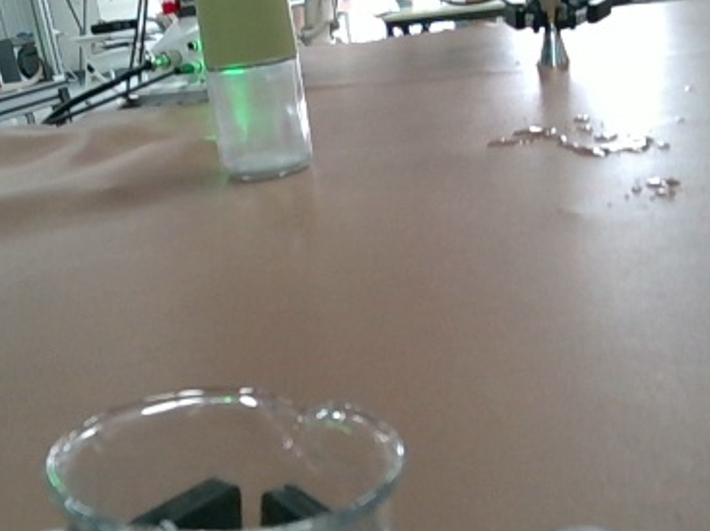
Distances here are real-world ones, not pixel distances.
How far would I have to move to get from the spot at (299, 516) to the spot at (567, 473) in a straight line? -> about 3.9 inches
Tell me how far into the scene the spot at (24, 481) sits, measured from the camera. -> about 9.0 inches
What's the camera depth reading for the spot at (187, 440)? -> about 5.6 inches
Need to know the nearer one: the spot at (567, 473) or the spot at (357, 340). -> the spot at (567, 473)
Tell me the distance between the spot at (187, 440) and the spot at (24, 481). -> about 4.6 inches
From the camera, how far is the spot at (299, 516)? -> about 5.3 inches
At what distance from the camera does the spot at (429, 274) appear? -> about 13.6 inches
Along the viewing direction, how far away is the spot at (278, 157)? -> about 21.7 inches
